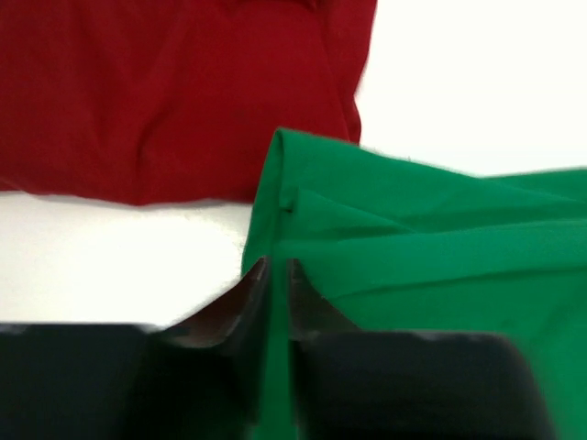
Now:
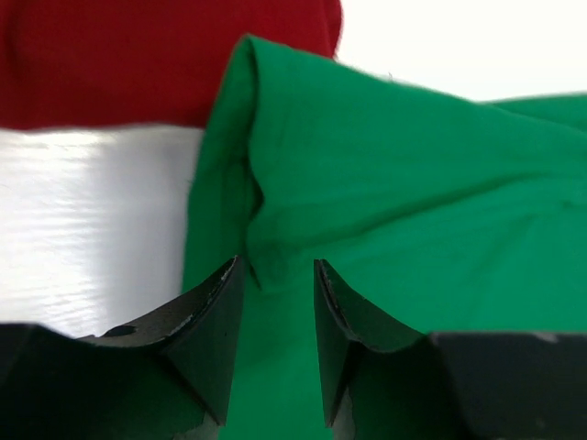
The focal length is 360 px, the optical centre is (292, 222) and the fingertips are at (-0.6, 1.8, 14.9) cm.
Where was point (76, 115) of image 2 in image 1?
[170, 194]
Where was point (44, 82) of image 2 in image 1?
[154, 172]
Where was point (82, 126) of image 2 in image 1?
[174, 202]
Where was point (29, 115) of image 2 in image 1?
[142, 195]
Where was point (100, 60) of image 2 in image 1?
[188, 157]
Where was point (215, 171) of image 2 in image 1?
[262, 235]
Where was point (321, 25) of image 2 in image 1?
[341, 123]
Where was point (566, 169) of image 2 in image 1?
out of view
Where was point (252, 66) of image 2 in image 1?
[280, 149]
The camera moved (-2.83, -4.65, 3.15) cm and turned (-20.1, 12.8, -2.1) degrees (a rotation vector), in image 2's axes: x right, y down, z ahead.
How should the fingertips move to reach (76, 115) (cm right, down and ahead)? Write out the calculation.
In image 1: (170, 194)
Lens distortion: small
With the camera's turn undone = (170, 194) rotated by (20.1, -12.8, 2.1) degrees = (55, 37)
Disparity in y = 37 - 115 = -78 px
Pixels from centre = 37 - 222 = -185 px
Depth = (focal length · move down - pixels from centre · move ahead) / disparity = (360 · (-4.65) - (-185) · 3.15) / (-78) = (-1674 - (-582.75)) / (-78) = -1091.25 / (-78) = 14.0 cm
Right of the camera = (x - centre x) · depth / focal length = (76 - 292) · 14.0 / 360 = -8.4 cm
Down from the camera = (y - centre y) · depth / focal length = (115 - 222) · 14.0 / 360 = -4.2 cm
Offset = (right, down, depth) - fingertips = (-8.4, -4.2, 14.0) - (-0.6, 1.8, 14.9) = (-7.8, -6.0, -0.9) cm
If I closed now, would that point be between the fingertips? no
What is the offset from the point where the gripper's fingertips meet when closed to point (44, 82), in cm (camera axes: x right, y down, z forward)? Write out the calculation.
In image 1: (154, 172)
Lens distortion: small
With the camera's turn undone = (154, 172) rotated by (20.1, -12.8, 2.1) degrees = (28, 4)
Disparity in y = 4 - 82 = -78 px
Pixels from centre = 4 - 222 = -218 px
Depth = (focal length · move down - pixels from centre · move ahead) / disparity = (360 · (-4.65) - (-218) · 3.15) / (-78) = (-1674 - (-686.7)) / (-78) = -987.3 / (-78) = 12.7 cm
Right of the camera ≈ -8.9 cm
Down from the camera ≈ -5.0 cm
Offset = (right, down, depth) - fingertips = (-8.9, -5.0, 12.7) - (-0.6, 1.8, 14.9) = (-8.3, -6.8, -2.2) cm
If I closed now, would that point be between the fingertips? no
